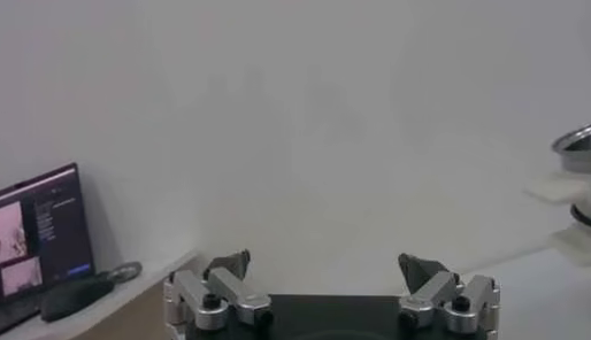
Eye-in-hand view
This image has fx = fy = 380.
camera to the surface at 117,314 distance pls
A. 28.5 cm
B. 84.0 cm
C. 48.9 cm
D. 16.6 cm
B.

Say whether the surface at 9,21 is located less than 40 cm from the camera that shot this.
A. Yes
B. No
B.

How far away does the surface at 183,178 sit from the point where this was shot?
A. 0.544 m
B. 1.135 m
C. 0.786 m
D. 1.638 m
C.

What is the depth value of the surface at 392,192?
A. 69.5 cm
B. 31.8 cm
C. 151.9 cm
A.

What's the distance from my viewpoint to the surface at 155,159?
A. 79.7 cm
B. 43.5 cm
A.

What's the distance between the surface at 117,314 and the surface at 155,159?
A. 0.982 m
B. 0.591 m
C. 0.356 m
C.

